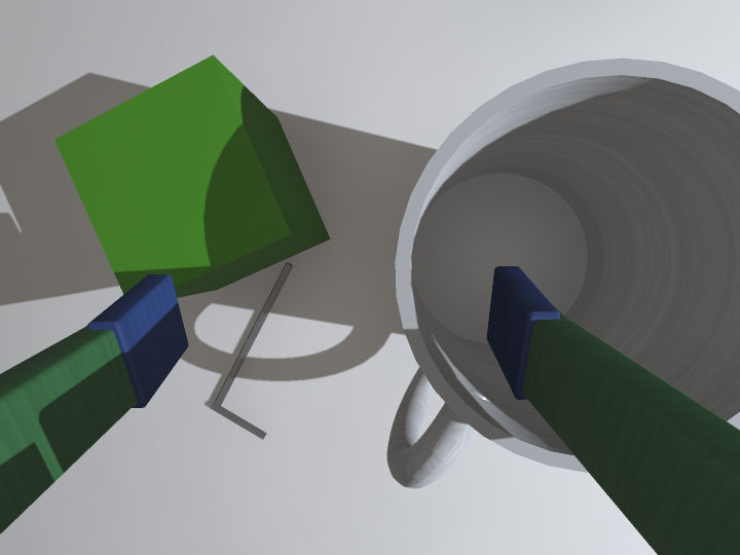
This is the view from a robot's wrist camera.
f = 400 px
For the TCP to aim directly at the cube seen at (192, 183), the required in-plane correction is 4.6 cm to the left and 2.6 cm up.
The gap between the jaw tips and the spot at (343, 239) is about 8.0 cm.
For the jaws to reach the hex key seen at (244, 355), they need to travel 4.9 cm to the left, 6.0 cm down and 6.3 cm forward.
